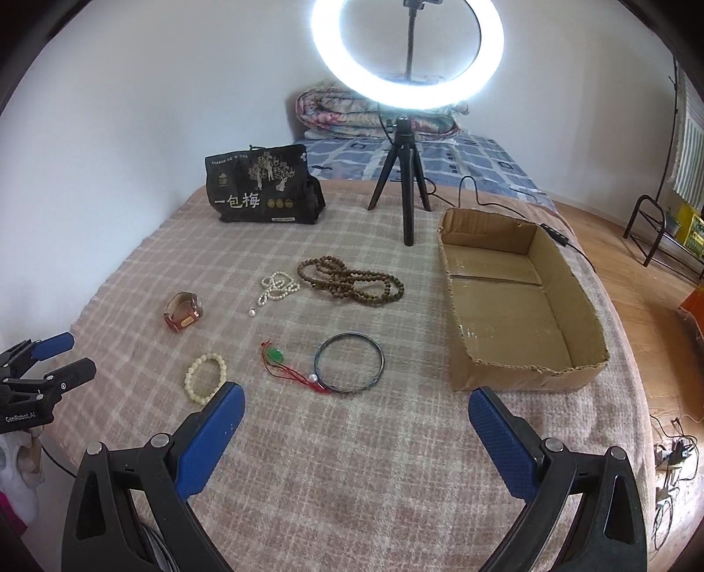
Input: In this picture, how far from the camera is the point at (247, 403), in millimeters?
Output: 242 millimeters
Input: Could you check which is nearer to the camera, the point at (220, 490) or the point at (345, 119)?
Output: The point at (220, 490)
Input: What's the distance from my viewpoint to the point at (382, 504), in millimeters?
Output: 174 millimeters
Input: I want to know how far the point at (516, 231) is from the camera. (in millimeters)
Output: 353 millimeters
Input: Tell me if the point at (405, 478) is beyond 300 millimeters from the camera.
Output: No
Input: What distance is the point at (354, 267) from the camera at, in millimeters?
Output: 374 millimeters
